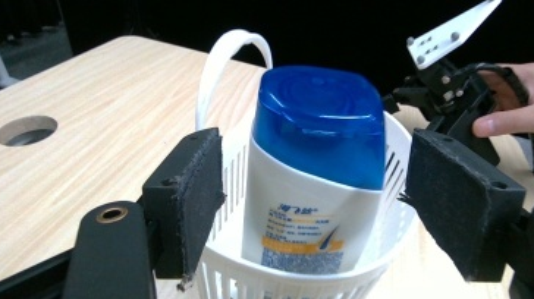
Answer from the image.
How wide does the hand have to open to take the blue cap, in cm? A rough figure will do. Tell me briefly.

I'd say 4 cm.

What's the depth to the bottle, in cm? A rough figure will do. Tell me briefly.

Roughly 10 cm.

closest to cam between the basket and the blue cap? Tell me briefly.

The blue cap, it seems.

